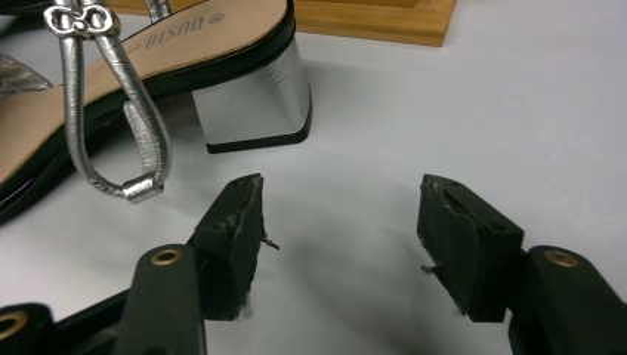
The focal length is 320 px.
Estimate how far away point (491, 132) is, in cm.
13.8
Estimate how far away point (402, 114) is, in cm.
15.1
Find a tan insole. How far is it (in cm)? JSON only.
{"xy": [218, 25], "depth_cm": 12.5}
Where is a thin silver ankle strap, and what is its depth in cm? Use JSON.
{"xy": [82, 19], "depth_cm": 8.3}
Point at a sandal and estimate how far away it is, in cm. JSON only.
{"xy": [244, 64], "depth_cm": 11.8}
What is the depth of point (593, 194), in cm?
11.6
